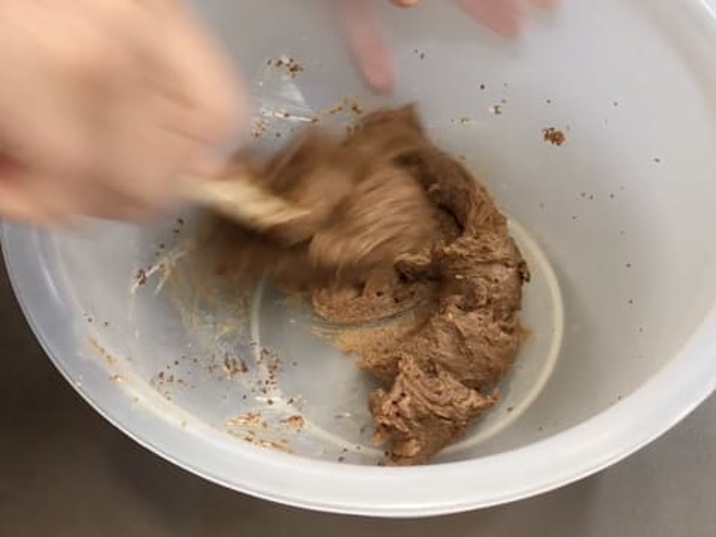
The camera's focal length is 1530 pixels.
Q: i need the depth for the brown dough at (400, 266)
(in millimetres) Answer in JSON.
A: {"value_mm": 708}
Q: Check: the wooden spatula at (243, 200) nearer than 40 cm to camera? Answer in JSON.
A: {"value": false}
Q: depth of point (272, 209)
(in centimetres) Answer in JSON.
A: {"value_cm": 64.6}
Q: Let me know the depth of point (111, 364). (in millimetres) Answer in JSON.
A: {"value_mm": 595}
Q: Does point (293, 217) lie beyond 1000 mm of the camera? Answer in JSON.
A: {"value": false}
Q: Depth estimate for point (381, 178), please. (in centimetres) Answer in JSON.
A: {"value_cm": 69.2}
